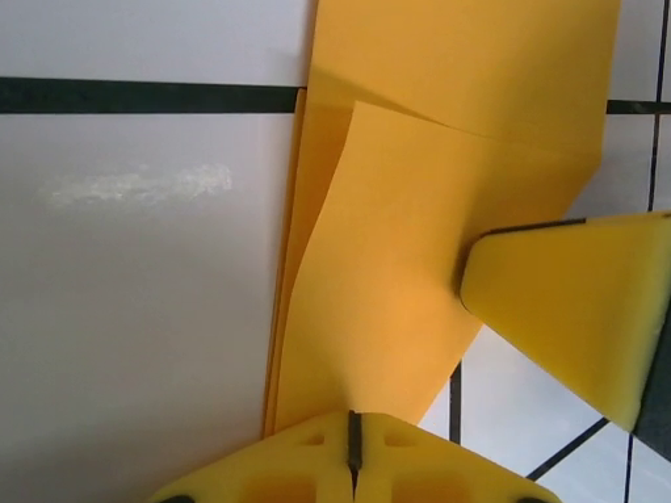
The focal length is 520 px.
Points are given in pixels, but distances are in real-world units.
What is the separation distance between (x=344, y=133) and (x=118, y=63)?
36 mm

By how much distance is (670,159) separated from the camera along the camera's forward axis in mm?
174

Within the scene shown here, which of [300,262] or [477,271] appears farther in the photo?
[477,271]

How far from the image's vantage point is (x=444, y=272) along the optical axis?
0.106 meters

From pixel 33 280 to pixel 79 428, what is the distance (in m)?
0.020

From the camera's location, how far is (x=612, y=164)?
0.485 ft

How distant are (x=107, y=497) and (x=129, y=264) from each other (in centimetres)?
3.2

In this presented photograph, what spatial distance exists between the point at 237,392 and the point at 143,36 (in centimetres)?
5.2

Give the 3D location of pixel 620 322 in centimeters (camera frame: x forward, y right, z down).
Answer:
(8.1, 4.5, 1.1)

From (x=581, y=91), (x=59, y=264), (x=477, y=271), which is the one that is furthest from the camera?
(x=581, y=91)

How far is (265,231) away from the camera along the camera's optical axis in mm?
80

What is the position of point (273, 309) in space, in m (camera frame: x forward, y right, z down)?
(0.083, -0.010, 0.009)

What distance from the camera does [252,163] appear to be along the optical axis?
0.253 ft

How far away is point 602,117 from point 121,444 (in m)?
0.138

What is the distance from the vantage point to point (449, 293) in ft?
0.355

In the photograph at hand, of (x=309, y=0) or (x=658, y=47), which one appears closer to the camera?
(x=309, y=0)

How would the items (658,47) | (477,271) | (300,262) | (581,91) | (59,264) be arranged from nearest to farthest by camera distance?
(59,264) < (300,262) < (477,271) < (581,91) < (658,47)

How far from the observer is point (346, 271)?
9.0 cm

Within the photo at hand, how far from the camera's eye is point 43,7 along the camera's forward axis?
58mm

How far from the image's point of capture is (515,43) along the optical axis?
0.365 ft

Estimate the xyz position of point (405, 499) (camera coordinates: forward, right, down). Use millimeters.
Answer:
(72, 10, 35)

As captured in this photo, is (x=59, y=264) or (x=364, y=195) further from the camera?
(x=364, y=195)

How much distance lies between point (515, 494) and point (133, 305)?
54 millimetres
